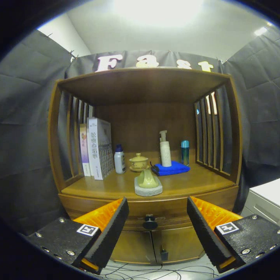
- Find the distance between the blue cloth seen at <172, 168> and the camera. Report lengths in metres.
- The depth is 0.476 m.
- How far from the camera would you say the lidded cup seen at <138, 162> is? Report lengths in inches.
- 20.2 in or so.
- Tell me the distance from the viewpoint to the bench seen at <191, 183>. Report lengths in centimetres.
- 35.2 cm or so.
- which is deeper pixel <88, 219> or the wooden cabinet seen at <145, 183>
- It's the wooden cabinet seen at <145, 183>.
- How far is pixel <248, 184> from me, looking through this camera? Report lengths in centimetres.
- Its depth is about 76.2 cm.
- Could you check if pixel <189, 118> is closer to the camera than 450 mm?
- no
